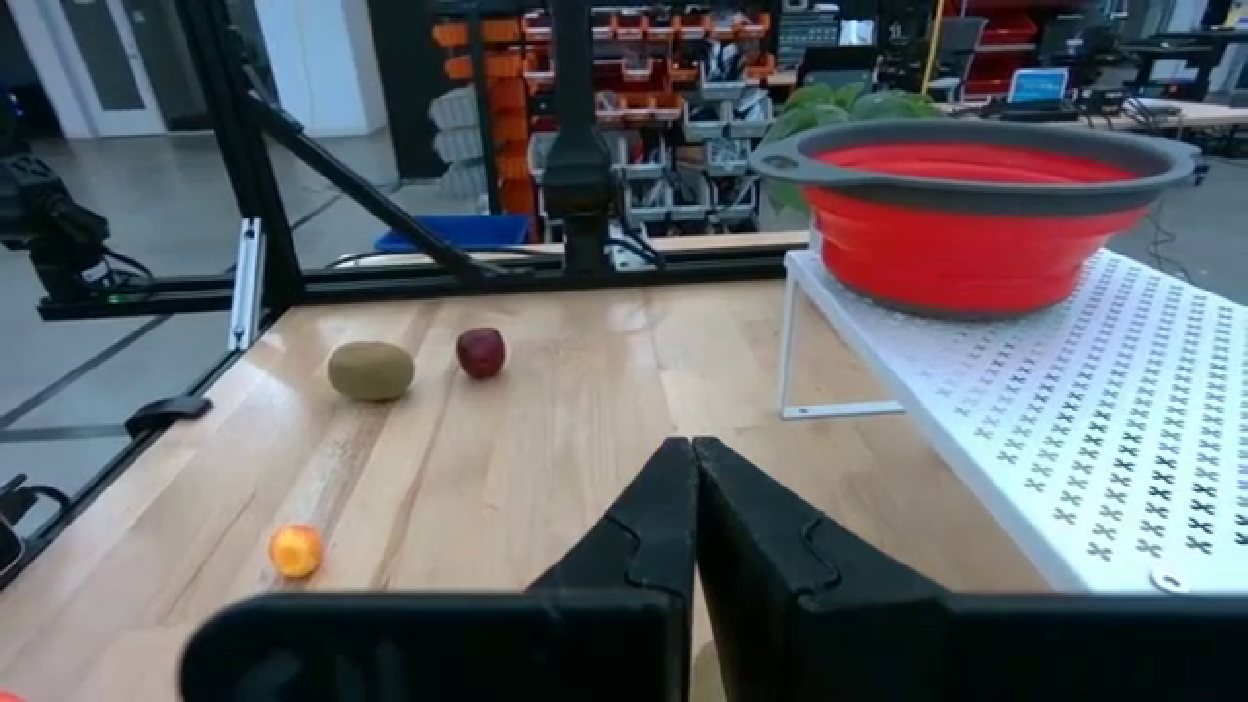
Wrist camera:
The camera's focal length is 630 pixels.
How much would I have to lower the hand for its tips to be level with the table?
8.9 inches
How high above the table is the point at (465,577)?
0.0 inches
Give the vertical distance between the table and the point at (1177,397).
5.6 inches
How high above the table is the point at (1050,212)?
8.3 inches
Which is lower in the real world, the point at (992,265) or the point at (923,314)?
The point at (923,314)
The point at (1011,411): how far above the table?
5.6 inches
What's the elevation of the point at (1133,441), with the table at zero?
5.7 inches
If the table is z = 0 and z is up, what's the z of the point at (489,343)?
1.2 inches
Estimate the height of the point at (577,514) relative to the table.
0.0 inches
